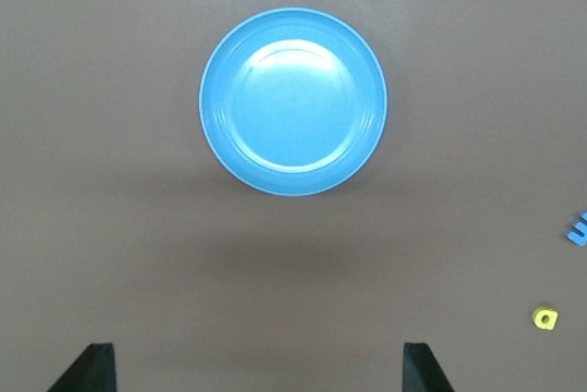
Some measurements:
<question>What is the remaining forward travel for the fingers to reach the blue plate located at (294,95), in centimeters? Answer in a sentence.</question>
<answer>The forward distance from the fingertips along the approach axis to the blue plate located at (294,95) is 38 cm.</answer>
<question>Relative to my gripper, is the blue plate located at (294,95) on the left or the right? Answer in a sentence.</question>
<answer>To center on the blue plate located at (294,95), the arm must translate right.</answer>
<question>What is the up/down distance the TCP must travel in the tool frame to align with the blue plate located at (294,95), in centimeters? Answer in a sentence.</question>
<answer>In the end effector frame, the vertical misalignment between the approach axis and the blue plate located at (294,95) is 11 cm up.</answer>
